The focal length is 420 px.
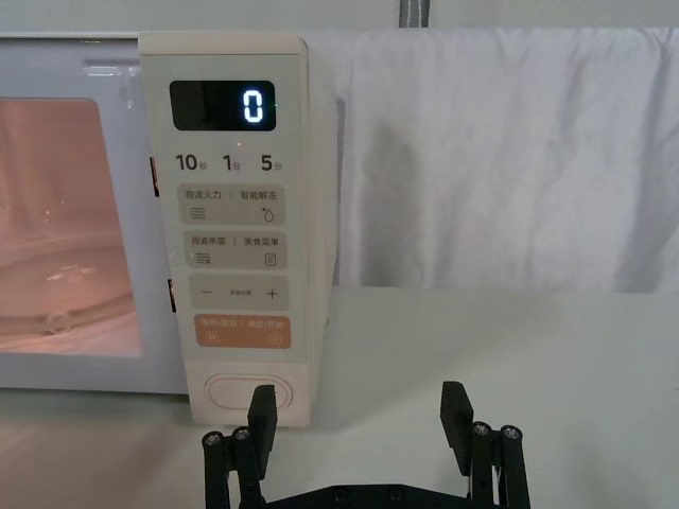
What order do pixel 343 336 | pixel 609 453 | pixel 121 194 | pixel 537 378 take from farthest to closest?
pixel 343 336 > pixel 537 378 > pixel 609 453 > pixel 121 194

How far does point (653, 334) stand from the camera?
424 mm

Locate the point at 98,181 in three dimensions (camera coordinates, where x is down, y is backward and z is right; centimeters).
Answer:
(-9.6, -53.1, -30.8)

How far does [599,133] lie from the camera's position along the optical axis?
0.521 m

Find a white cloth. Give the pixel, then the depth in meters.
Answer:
(509, 159), 0.543 meters

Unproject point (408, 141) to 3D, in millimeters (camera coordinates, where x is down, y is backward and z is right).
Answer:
(-149, -540, 91)

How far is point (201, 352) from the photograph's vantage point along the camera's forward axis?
263 millimetres

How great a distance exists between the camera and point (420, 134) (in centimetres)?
53.6

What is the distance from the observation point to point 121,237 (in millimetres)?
238

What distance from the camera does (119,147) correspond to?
219 mm

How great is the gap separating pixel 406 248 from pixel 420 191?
0.273ft

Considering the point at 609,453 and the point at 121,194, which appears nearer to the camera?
the point at 121,194

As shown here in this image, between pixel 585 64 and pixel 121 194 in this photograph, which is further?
pixel 585 64

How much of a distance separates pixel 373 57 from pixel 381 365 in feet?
1.178

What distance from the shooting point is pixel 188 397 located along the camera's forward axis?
0.327 meters

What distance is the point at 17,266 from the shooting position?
0.436 m

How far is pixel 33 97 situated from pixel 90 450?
0.223m

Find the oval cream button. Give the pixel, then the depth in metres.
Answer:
[242,391], 0.274 metres

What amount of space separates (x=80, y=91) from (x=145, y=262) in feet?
0.311
